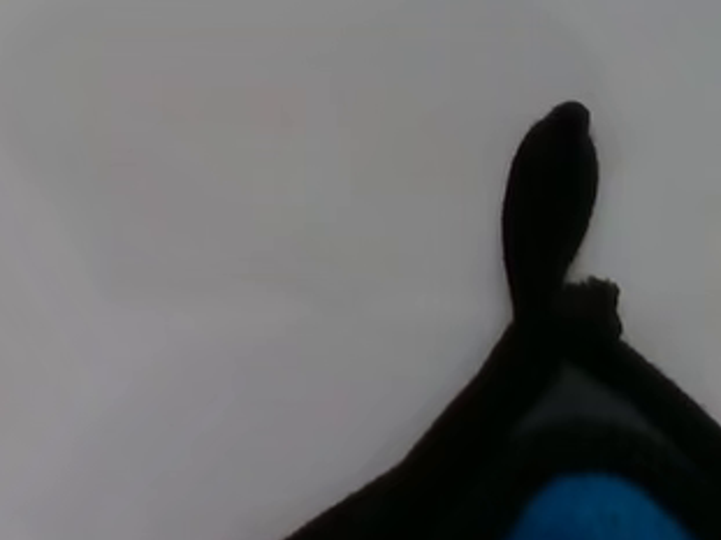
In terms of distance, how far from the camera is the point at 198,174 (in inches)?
10.53

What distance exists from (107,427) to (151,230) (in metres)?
0.039

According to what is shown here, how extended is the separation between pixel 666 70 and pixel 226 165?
3.67 inches

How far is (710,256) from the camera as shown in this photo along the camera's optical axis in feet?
0.895

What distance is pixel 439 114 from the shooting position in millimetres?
279

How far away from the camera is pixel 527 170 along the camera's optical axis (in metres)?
0.267

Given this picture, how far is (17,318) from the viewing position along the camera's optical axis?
0.249 m

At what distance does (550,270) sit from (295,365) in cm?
4.9

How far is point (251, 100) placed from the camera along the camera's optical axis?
0.276 meters

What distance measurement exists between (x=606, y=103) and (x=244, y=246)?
80mm

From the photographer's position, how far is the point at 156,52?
27.8 cm

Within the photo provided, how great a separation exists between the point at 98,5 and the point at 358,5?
53 millimetres

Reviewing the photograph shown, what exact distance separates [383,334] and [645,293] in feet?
0.169

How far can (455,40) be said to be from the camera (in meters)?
0.288

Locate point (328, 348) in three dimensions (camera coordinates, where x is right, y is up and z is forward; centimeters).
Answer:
(-0.6, -1.4, 25.5)

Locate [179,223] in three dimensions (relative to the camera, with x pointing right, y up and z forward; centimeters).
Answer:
(-3.4, 0.9, 26.2)

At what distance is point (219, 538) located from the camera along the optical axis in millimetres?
237

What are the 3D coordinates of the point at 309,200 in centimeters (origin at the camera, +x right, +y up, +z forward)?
(-1.0, 1.3, 26.8)
